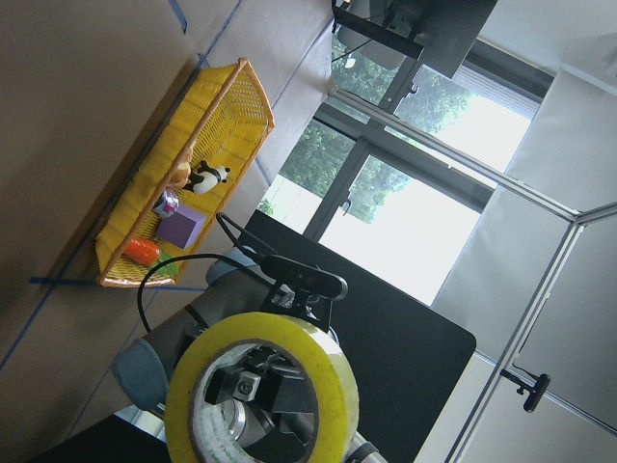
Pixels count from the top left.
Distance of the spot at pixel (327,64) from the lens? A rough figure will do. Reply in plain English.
That's 1.35 meters.
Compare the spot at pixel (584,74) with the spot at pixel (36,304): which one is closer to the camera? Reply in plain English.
The spot at pixel (36,304) is closest.
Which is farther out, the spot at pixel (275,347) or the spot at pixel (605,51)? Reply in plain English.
The spot at pixel (605,51).
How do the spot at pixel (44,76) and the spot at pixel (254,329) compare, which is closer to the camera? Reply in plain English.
Pretty sure it's the spot at pixel (254,329).
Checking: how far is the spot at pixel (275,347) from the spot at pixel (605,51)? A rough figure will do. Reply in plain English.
roughly 2.80 meters
